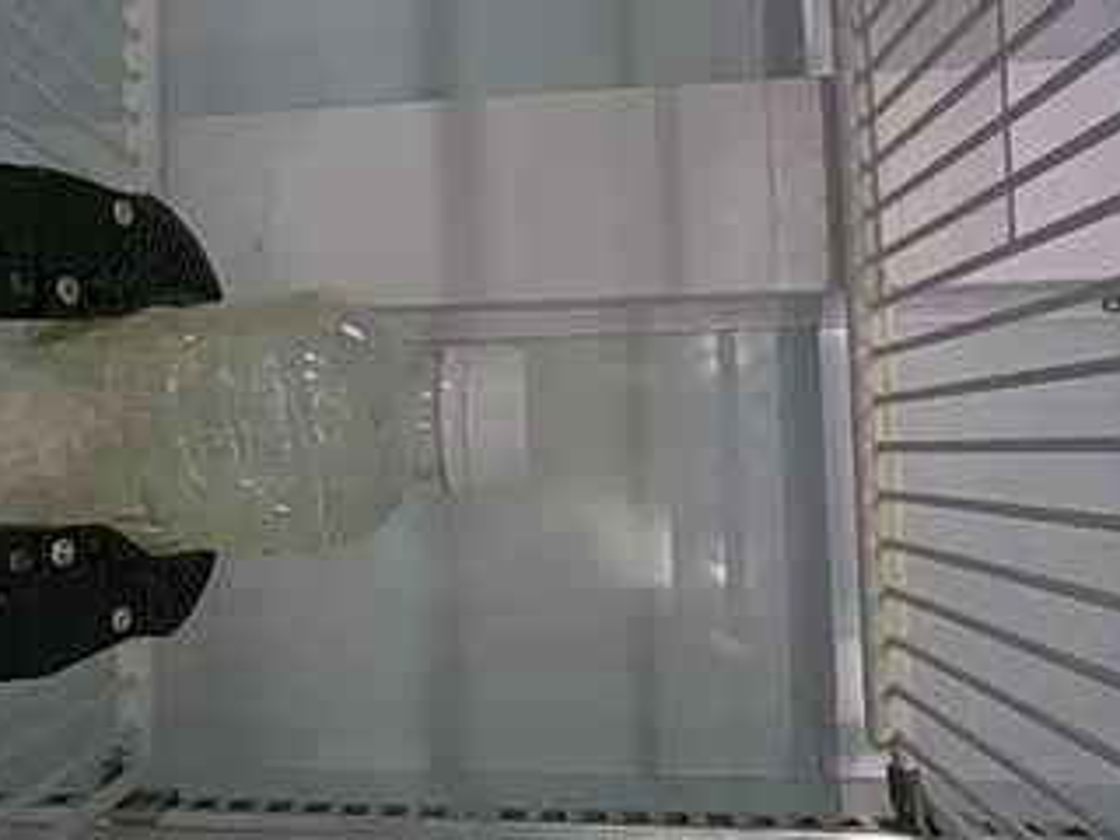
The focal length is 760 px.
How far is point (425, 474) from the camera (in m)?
0.159
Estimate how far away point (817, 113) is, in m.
0.286
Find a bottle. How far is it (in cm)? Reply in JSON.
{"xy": [225, 428], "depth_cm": 14.5}
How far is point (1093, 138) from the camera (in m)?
0.167
